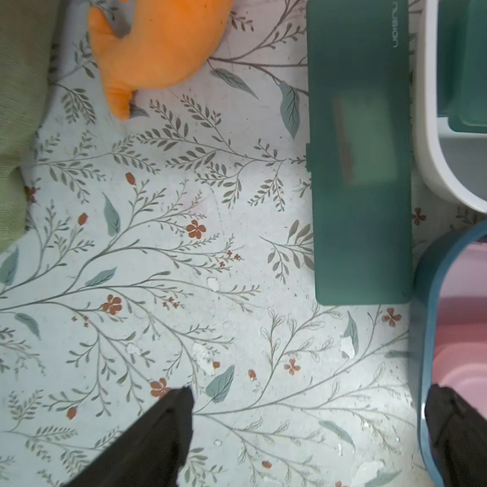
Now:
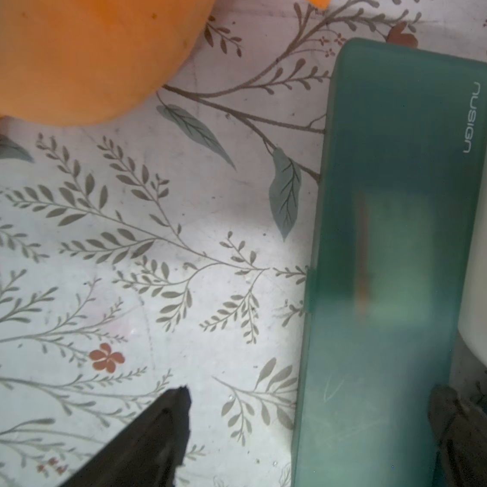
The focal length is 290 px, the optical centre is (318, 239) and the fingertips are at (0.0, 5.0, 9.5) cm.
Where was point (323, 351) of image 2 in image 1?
[324, 210]
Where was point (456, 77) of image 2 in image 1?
[383, 2]
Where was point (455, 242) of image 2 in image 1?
[401, 110]
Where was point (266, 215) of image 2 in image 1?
[280, 124]
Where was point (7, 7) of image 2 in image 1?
[143, 21]
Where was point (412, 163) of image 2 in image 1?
[362, 64]
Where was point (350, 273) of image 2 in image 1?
[336, 153]
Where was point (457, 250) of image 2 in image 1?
[404, 115]
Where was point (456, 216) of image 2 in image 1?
[399, 92]
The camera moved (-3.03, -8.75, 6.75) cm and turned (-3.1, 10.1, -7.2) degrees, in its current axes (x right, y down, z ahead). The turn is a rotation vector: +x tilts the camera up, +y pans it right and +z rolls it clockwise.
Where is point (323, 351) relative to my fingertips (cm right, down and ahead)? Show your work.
Match in image 1: (324, 210)
Lens distortion: small
Without the rotation = (324, 210) rotated by (3.1, -10.1, 7.2) degrees = (277, 191)
Shift in y = 191 − 351 = -160 px
Pixels from centre = 191 − 239 = -48 px
Depth = (focal length × move down − pixels from centre × move ahead) / shift = (290 × (-8.75) − (-48) × 6.75) / (-160) = (-2537.5 − (-324)) / (-160) = -2213.5 / (-160) = 13.8 cm
Right of the camera ≈ 0.3 cm
Down from the camera ≈ 5.0 cm
From the fingertips = (right, down, depth) − fingertips = (0.3, 5.0, 13.8) − (0.0, 5.0, 9.5) = (0.3, 0.0, 4.3) cm
Between the fingers? no
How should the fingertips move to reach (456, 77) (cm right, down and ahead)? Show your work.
Match in image 1: (383, 2)
Lens distortion: small
Without the rotation = (383, 2) rotated by (3.1, -10.1, 7.2) degrees = (363, -10)
Shift in x = 363 − 456 = -93 px
Pixels from centre = 363 − 318 = 45 px
Depth = (focal length × move right − pixels from centre × move ahead) / shift = (290 × (-3.03) − 45 × 6.75) / (-93) = (-878.7 − 303.75) / (-93) = -1182.45 / (-93) = 12.7 cm
Right of the camera ≈ 6.1 cm
Down from the camera ≈ -6.7 cm
From the fingertips = (right, down, depth) − fingertips = (6.1, -6.7, 12.7) − (0.0, 5.0, 9.5) = (6.1, -11.7, 3.2) cm
Between the fingers? no
